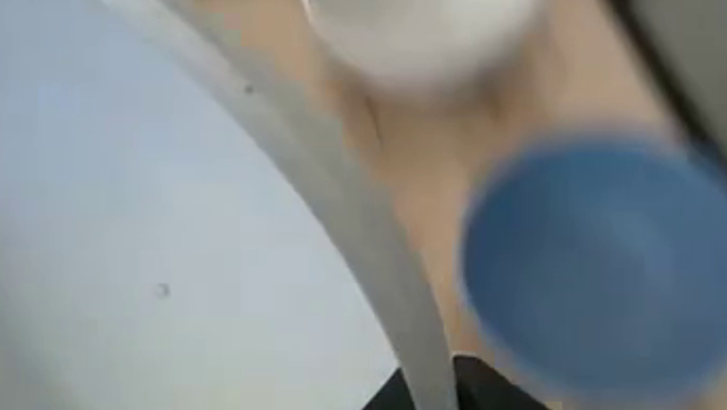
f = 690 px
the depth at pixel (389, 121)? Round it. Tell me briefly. Looks like 46 centimeters.
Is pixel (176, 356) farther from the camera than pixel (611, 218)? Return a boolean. false
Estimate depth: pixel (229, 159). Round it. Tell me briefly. Around 11 centimeters.
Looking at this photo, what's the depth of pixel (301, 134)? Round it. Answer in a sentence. Pixel (301, 134) sits about 7 centimeters away.
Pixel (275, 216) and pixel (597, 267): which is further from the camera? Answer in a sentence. I'd go with pixel (597, 267).
